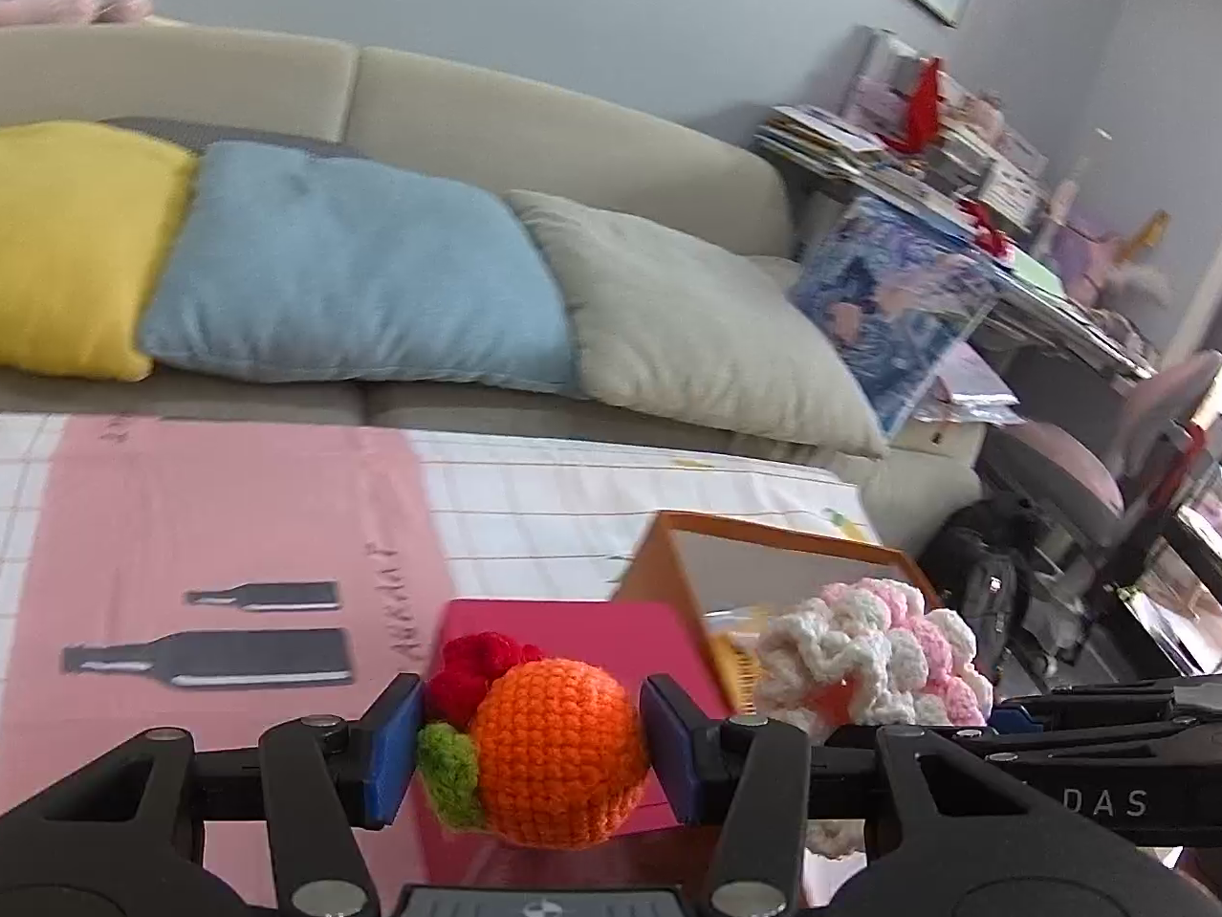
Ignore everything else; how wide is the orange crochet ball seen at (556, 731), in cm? Around 3.0 centimetres, I'd say.
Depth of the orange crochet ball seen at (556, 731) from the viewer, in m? The orange crochet ball seen at (556, 731) sits about 0.121 metres away.
